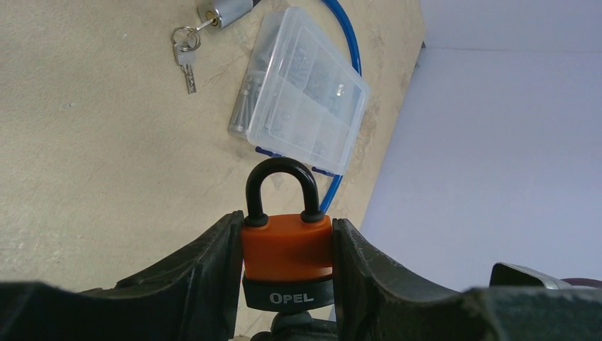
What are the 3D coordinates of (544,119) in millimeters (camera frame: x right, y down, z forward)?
(486, -109, 614)

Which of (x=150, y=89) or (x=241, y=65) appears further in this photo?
(x=241, y=65)

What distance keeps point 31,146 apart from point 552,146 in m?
0.772

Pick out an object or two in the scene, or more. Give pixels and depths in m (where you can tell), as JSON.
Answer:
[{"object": "blue cable", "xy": [354, 49]}, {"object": "silver lock barrel", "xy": [226, 11]}, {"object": "clear parts box", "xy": [301, 93]}, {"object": "orange padlock", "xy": [287, 250], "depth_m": 0.135}]

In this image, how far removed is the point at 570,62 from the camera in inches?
24.52

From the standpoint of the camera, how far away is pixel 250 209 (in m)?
0.136

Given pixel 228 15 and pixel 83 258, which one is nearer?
pixel 83 258

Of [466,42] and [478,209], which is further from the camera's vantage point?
[466,42]

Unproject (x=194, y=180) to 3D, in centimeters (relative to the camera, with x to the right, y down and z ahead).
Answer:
(-10.4, 0.7, 28.3)

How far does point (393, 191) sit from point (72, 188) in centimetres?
62.8

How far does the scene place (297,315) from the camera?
0.159 meters

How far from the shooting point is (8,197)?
0.178 meters

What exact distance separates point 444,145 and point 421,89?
0.161 m

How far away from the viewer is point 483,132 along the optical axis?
0.660 metres

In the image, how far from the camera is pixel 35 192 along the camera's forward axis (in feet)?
0.616

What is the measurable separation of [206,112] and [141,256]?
0.137 m

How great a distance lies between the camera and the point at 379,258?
92 mm

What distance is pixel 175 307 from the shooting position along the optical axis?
0.211ft
